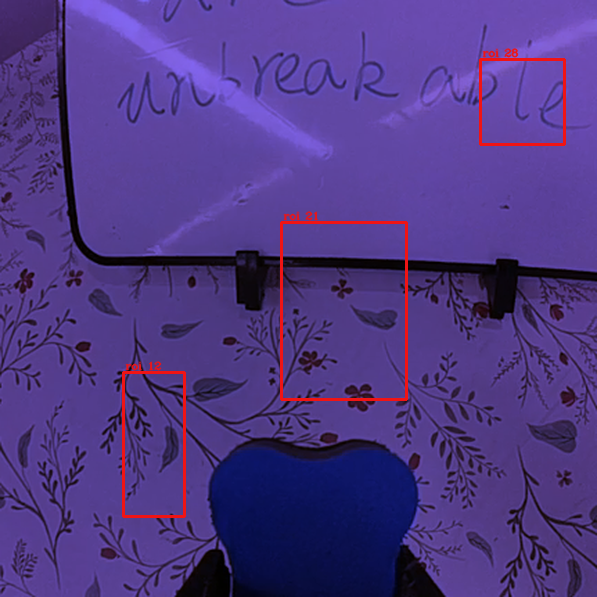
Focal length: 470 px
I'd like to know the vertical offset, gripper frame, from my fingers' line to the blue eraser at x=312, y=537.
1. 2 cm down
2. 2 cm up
2.
